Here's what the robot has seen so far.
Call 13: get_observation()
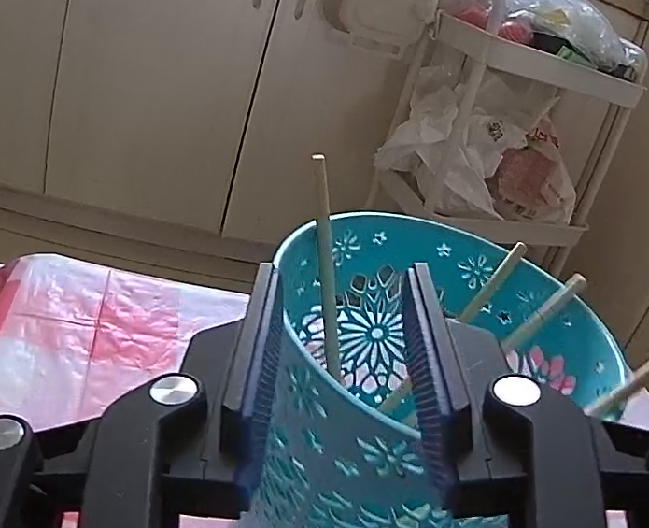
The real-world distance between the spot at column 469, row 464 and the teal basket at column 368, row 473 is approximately 0.09m.
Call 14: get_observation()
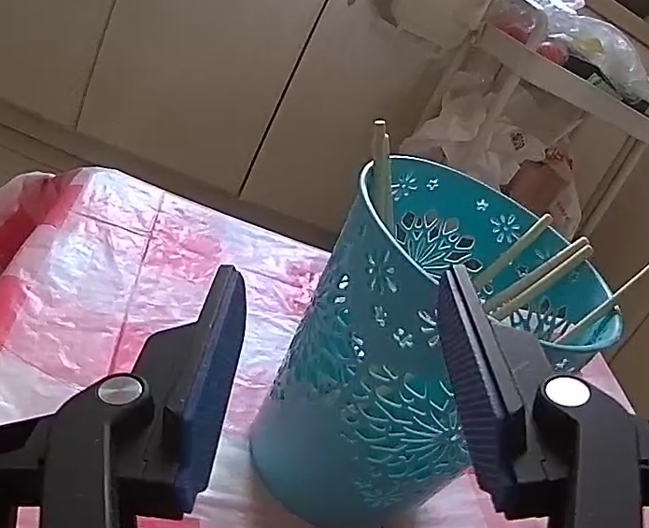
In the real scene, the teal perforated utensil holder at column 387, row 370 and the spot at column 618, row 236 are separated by 1.13m, point to point.
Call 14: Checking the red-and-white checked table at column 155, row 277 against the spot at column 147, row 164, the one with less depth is the red-and-white checked table at column 155, row 277.
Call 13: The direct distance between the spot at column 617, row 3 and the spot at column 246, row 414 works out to 1.29m.
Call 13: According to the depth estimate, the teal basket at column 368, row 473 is 0.16m from the camera.
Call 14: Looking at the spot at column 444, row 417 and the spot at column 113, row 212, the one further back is the spot at column 113, row 212.
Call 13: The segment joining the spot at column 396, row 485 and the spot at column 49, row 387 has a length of 0.23m.
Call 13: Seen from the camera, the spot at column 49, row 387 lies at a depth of 0.31m.
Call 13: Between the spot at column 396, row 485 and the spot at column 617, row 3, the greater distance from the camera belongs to the spot at column 617, row 3.
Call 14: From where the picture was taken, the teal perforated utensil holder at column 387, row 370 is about 0.22m away.
